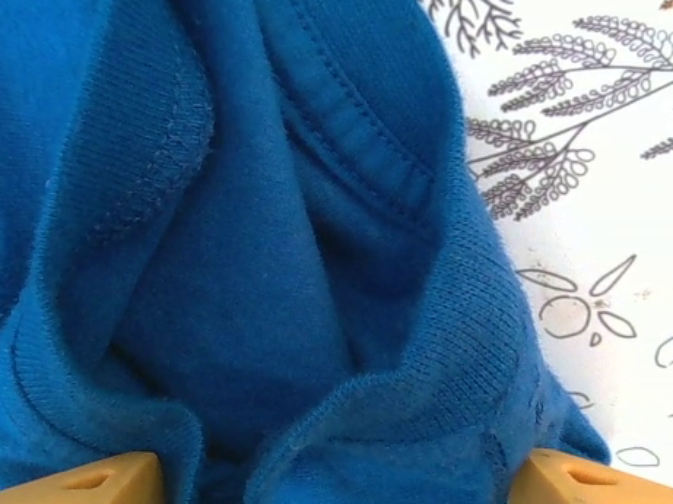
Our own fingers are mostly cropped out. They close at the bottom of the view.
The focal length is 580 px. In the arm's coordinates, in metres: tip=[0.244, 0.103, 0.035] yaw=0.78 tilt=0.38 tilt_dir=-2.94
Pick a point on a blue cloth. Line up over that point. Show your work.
Blue cloth: at (178, 222)
Where the gripper would land: (337, 481)
Error right in the image ≈ -0.026 m
Error up in the image ≈ 0.042 m
Image right, in the arm's axes = (cos(yaw), sin(yaw)) = (cos(0.78), sin(0.78)) = (0.711, 0.703)
Image up, in the arm's axes = (-sin(yaw), cos(yaw)) = (-0.703, 0.711)
Move = error right * image right + error up * image up = -0.026 * (0.711, 0.703) + 0.042 * (-0.703, 0.711) = (-0.048, 0.012) m
New position = tip + move = (0.244, 0.103) + (-0.048, 0.012) = (0.196, 0.115) m
Length of the move = sqrt((-0.048)^2 + 0.012^2) = 0.049 m
Lined up already (within 0.02 m)? 0.049 >= 0.02, so no
